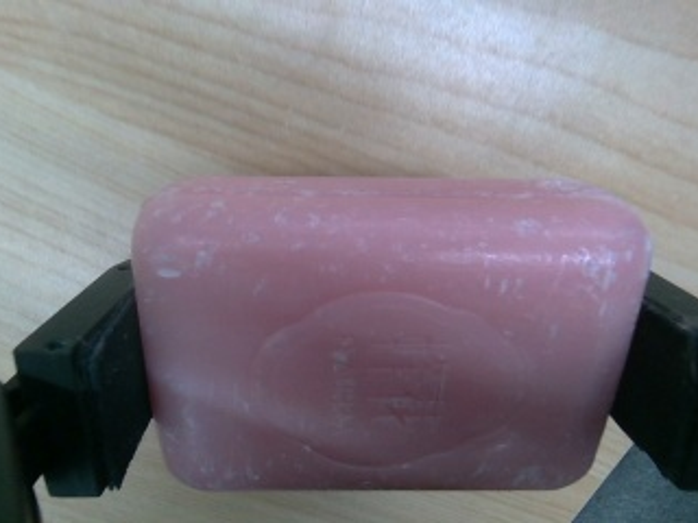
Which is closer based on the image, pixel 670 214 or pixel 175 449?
pixel 175 449

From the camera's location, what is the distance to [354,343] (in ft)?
0.23

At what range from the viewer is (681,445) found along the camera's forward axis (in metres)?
0.07

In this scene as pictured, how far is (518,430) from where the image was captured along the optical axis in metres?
0.08

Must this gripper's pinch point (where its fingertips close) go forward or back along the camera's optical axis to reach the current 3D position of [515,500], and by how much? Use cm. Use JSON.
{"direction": "forward", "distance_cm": 2.9}

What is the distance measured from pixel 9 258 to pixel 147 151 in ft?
0.14

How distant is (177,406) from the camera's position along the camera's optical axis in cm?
7.6

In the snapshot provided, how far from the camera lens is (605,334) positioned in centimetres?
7.2

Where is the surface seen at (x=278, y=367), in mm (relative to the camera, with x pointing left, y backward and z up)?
(11, -72, -16)

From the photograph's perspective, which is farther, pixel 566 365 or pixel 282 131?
pixel 282 131

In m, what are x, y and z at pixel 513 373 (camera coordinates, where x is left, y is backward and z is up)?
(-0.025, -0.073, -0.017)

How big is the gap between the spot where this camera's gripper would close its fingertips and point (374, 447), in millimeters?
41

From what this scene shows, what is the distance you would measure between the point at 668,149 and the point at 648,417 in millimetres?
67

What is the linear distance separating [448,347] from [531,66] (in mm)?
69

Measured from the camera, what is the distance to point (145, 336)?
0.240ft

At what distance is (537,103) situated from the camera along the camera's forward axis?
0.347 ft

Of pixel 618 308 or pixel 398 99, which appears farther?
pixel 398 99

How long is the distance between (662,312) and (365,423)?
0.161 ft

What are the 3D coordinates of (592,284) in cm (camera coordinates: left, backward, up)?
(-3.4, -6.7, -0.3)

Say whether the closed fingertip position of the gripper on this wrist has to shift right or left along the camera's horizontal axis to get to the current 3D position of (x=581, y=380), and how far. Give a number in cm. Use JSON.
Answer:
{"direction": "right", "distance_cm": 2.9}

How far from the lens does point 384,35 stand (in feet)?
0.33

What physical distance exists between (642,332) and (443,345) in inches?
1.34

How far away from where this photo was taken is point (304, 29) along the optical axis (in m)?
0.10

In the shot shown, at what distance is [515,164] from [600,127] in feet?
0.07

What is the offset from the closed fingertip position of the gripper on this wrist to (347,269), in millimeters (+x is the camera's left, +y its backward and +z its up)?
(8, 47, 7)
